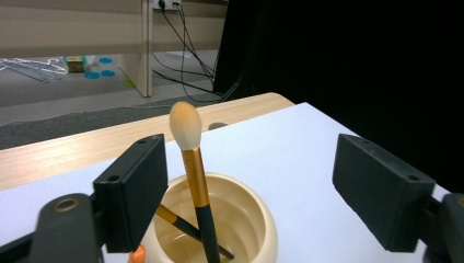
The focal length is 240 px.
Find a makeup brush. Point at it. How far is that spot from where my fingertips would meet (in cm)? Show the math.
Where the fingertips would meet: pixel (252, 147), depth ≈ 11.4 cm
Makeup brush: pixel (184, 117), depth ≈ 17.0 cm
Forward = object depth - fingertip depth = 17.0 - 11.4 = 5.6 cm
Right of the fingertips ≈ -4.4 cm
Down from the fingertips ≈ -1.7 cm
Total distance = √(forward² + right² + down²) = √(5.6² + (-4.4)² + (-1.7)²) = 7.3 cm
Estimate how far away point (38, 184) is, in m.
0.268
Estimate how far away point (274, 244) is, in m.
0.164
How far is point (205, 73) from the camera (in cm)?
210.8
